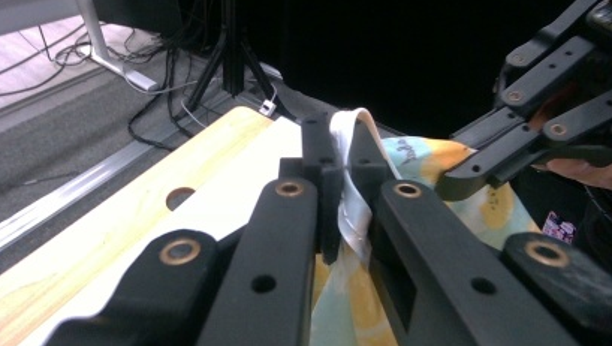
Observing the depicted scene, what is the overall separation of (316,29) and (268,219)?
1356 millimetres

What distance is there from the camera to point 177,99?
5.177 feet

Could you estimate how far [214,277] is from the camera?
0.061m

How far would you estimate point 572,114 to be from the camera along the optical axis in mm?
135

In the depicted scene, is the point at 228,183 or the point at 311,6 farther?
the point at 311,6

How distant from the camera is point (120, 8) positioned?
1610mm

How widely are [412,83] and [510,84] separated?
116.3 centimetres

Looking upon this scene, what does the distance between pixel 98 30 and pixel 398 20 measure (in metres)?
1.386

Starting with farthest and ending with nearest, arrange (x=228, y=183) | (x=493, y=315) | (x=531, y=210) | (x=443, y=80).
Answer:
(x=443, y=80) > (x=531, y=210) > (x=228, y=183) > (x=493, y=315)

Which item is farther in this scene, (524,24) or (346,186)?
(524,24)

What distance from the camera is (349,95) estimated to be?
1.403m

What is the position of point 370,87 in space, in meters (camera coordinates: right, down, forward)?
(0.265, -0.352, 1.333)

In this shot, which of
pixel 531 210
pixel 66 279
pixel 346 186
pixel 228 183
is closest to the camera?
pixel 346 186

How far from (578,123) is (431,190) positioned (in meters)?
0.099

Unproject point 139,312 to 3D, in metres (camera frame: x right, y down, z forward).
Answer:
(-0.025, 0.021, 0.048)

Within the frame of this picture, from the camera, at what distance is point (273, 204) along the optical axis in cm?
7.6

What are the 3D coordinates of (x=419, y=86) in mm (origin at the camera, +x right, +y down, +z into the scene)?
(433, -331, 1230)

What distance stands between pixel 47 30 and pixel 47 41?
116 millimetres

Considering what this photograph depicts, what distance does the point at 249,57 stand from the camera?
1.502 metres

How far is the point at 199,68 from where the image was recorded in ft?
5.785

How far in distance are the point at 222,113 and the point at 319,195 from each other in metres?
1.549

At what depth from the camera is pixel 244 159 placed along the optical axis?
1.820 feet

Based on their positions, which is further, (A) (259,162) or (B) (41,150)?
(B) (41,150)
